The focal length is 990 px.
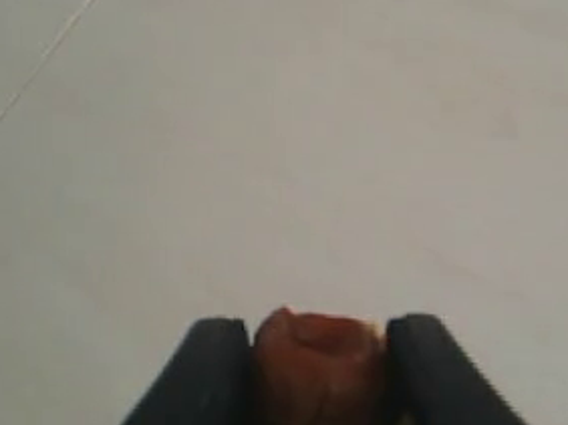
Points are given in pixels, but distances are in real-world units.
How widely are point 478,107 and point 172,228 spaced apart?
164mm

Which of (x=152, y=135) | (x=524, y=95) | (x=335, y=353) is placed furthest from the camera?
(x=152, y=135)

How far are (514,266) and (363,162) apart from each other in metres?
0.093

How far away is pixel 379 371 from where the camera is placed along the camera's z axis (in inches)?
4.35

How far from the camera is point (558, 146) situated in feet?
1.281

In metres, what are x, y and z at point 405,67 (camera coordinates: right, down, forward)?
(0.056, -0.067, 0.455)

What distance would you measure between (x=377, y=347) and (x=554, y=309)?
0.862 feet

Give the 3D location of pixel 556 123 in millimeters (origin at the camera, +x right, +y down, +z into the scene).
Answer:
(110, -36, 396)

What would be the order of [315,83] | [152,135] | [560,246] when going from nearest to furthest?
1. [560,246]
2. [315,83]
3. [152,135]

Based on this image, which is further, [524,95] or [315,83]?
[315,83]

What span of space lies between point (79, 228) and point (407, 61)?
7.77 inches

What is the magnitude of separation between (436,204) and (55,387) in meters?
0.205

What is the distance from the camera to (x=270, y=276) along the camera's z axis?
0.443 m

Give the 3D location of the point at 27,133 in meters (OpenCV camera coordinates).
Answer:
(-0.154, -0.047, 0.598)

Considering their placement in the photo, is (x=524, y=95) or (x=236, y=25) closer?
(x=524, y=95)

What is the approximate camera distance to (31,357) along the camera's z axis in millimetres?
504

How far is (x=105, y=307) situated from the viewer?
492 millimetres

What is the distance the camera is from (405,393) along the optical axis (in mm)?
102

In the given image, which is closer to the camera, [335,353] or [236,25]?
[335,353]

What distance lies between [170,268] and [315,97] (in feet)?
0.352

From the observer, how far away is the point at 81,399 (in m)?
0.471

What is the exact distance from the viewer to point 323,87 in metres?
0.479

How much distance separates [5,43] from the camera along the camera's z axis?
0.665 meters
